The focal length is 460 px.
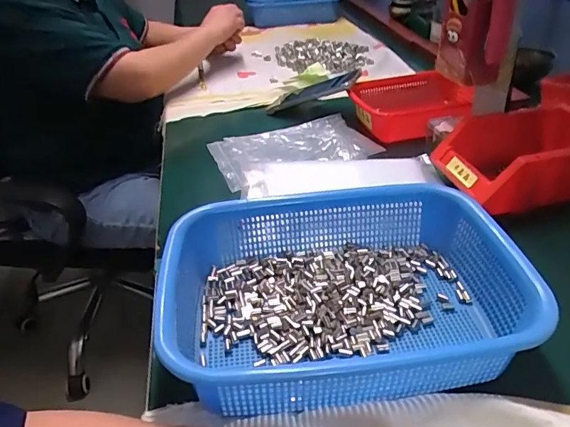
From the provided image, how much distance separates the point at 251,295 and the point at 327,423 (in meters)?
0.142

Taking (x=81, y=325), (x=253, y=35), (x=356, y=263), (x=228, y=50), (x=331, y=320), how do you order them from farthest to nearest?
(x=81, y=325) > (x=253, y=35) > (x=228, y=50) > (x=356, y=263) > (x=331, y=320)

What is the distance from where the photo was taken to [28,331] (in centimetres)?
142.9

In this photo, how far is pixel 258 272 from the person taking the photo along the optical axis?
0.454 meters

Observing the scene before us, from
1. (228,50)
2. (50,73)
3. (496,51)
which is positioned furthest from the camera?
(228,50)

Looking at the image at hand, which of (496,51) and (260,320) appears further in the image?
(496,51)

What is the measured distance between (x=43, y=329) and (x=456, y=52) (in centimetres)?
141.2

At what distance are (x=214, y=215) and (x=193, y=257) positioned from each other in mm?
44

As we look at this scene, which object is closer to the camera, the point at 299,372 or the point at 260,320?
the point at 299,372

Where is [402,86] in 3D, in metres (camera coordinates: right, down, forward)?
(0.206, -0.223, 0.805)

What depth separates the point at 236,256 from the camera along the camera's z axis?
46.9cm

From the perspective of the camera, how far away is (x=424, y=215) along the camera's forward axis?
46.6 centimetres

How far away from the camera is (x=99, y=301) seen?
4.675 ft

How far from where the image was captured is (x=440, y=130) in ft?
1.988

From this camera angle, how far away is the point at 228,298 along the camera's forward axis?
1.416ft

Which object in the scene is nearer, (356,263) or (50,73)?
(356,263)

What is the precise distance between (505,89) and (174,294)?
469 millimetres

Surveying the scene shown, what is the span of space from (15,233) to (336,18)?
106.2 centimetres

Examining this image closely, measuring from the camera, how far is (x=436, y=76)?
787mm

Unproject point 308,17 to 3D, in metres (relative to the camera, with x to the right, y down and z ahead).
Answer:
(0.070, -0.582, 1.366)

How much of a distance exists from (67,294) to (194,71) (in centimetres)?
85.2

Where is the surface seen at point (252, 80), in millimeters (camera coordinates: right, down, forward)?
(-71, -292, 1013)

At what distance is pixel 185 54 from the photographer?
87.8 centimetres
